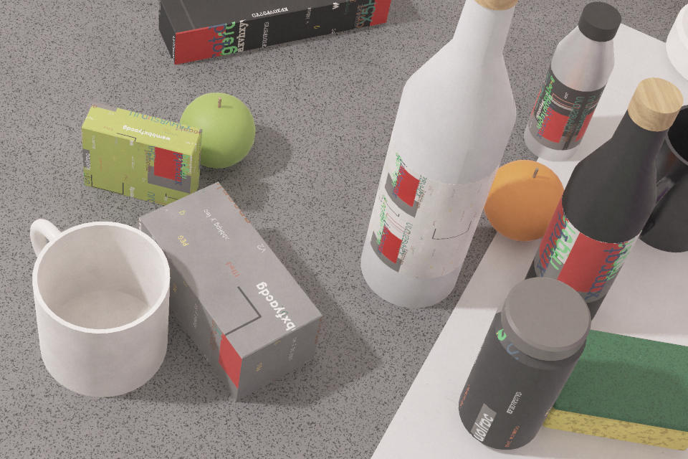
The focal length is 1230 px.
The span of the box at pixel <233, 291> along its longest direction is 147 mm.
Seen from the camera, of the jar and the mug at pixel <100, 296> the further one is the mug.
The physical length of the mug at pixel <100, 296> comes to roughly 120 mm.
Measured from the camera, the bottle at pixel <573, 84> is 963 mm away.
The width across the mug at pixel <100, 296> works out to 86 mm.
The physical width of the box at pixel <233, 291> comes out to 86 mm.
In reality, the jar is 58 mm wide.
